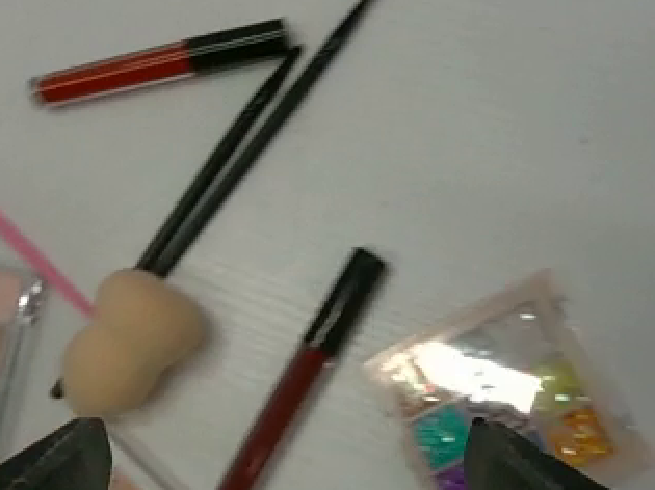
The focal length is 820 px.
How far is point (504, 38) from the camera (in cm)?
29.2
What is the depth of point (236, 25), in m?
0.315
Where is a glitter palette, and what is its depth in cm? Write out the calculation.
Location: (504, 362)
Opposite edges: (412, 459), (590, 369)
Size in the image = √((590 − 412)² + (459 − 369)²) = 199 px
Actual size ≈ 6.6 cm
Depth = focal length × actual size / size in the image = 820 × 6.6 / 199 = 27.2 cm
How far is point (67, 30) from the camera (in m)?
0.331
